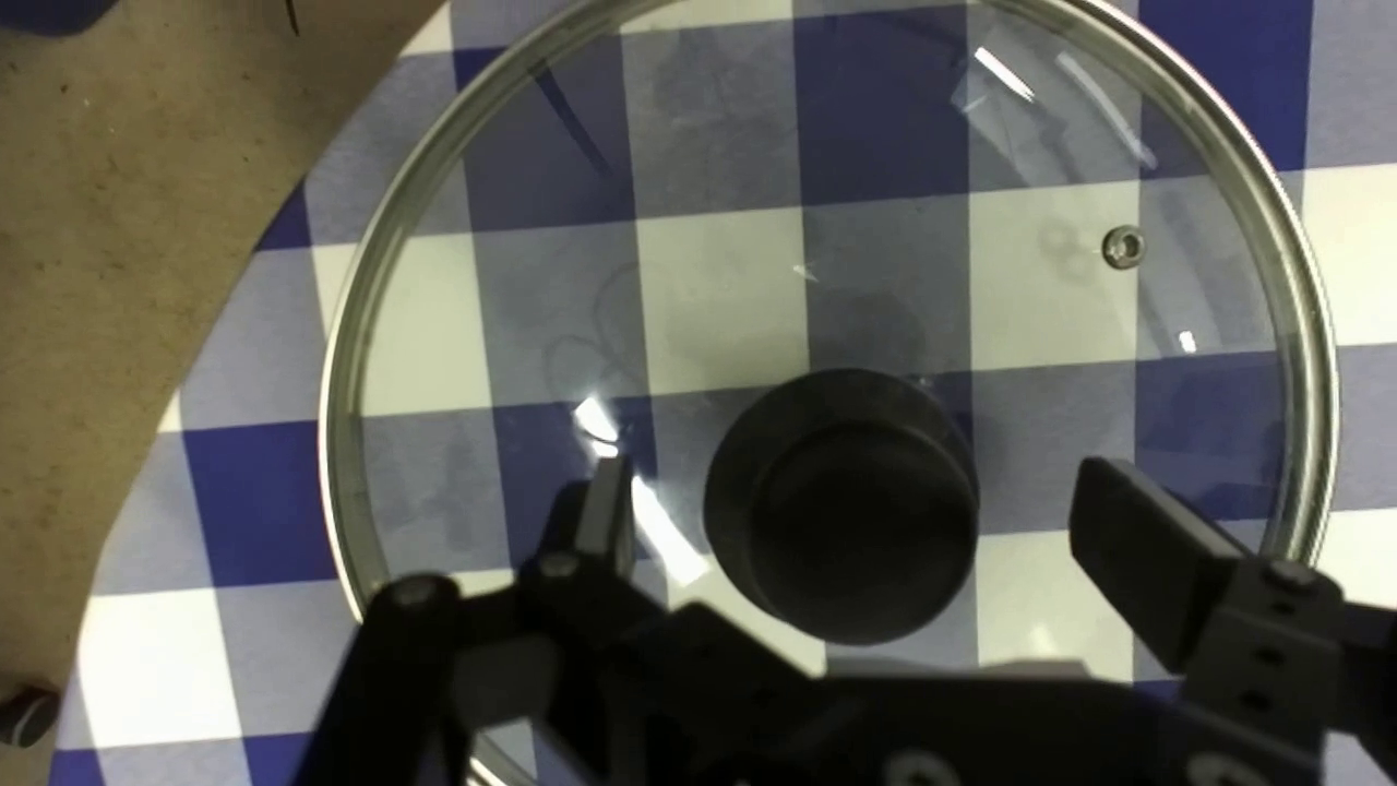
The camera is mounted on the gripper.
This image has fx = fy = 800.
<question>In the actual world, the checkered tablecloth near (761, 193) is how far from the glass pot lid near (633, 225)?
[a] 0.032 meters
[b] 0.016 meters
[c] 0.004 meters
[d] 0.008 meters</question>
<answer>a</answer>
